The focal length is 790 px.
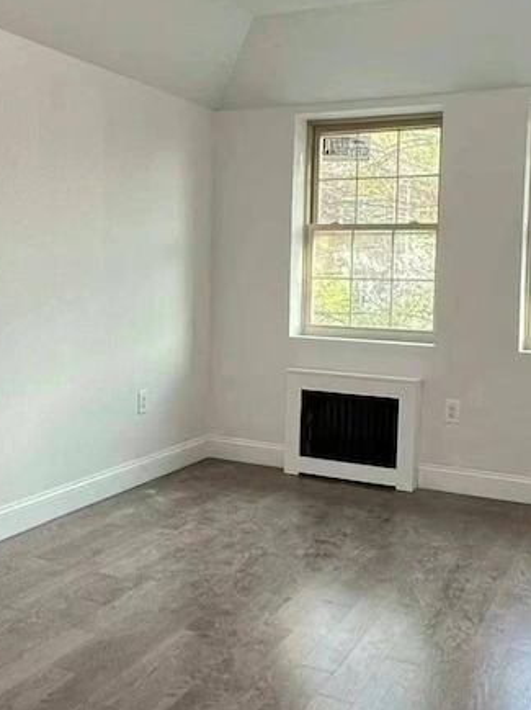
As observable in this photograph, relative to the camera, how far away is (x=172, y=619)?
112 inches

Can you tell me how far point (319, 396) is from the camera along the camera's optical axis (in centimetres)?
481

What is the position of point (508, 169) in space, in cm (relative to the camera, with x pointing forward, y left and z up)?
(427, -134, 102)

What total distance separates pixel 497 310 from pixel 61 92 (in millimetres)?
2570

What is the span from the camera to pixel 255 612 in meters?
2.92

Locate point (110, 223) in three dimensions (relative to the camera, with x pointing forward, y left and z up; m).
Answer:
(4.16, 0.83, 0.71)

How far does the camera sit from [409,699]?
236 cm

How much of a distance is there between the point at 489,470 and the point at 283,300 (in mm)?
1584

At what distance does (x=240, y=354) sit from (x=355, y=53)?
1.97 meters

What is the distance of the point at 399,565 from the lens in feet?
11.3

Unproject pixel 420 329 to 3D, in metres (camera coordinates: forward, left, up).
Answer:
(4.68, -0.93, 0.16)

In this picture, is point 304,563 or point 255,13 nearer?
point 304,563

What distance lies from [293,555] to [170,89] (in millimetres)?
2694

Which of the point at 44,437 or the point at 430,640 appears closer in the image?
the point at 430,640

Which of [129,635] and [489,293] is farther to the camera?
[489,293]

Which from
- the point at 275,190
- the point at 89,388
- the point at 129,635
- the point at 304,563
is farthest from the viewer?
the point at 275,190

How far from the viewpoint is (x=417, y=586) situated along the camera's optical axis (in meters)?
3.21

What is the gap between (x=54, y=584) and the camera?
3.13 m

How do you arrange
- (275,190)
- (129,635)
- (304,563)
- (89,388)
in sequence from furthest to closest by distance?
1. (275,190)
2. (89,388)
3. (304,563)
4. (129,635)

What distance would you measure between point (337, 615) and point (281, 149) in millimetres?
2950

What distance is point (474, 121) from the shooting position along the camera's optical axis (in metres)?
4.31

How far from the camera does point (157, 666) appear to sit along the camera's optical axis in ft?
8.25

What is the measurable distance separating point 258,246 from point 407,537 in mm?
2077
